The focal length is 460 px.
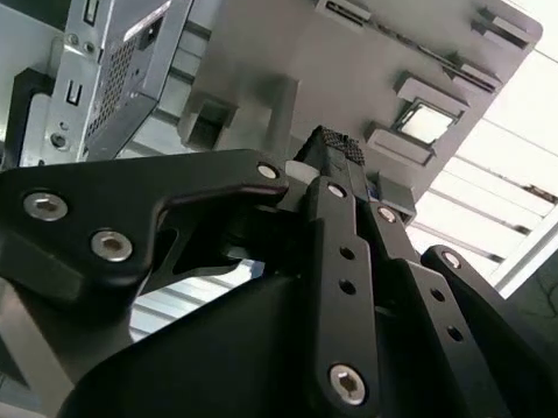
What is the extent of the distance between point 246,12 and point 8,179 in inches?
11.23

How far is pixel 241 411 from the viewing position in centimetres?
6.6

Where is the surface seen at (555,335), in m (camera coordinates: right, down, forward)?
(1.025, 0.472, 1.680)

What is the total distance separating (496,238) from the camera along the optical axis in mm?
434

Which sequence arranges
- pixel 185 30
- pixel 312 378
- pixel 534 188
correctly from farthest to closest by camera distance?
pixel 534 188
pixel 185 30
pixel 312 378

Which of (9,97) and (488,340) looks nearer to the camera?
(488,340)

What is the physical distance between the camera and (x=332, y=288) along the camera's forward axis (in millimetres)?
86

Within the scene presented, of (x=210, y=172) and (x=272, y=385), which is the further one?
(x=210, y=172)

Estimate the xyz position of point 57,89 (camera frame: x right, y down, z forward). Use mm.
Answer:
(-94, -51, 197)

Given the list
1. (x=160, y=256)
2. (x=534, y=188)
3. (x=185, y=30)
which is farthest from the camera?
(x=534, y=188)

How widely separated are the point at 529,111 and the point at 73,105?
333 mm

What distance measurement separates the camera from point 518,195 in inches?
15.93

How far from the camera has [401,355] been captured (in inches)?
3.46

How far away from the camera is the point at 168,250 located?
101mm

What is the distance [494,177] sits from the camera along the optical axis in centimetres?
39.6

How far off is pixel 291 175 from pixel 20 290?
0.08m

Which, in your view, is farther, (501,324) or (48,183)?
(501,324)

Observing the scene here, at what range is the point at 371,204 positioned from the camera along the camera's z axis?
0.13 metres

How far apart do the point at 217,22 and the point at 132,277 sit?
0.30m

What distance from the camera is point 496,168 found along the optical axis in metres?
0.39

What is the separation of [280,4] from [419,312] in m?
0.29

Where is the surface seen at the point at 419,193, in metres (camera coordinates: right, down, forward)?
(0.125, -0.014, 0.404)

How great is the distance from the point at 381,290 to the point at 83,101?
0.15 m
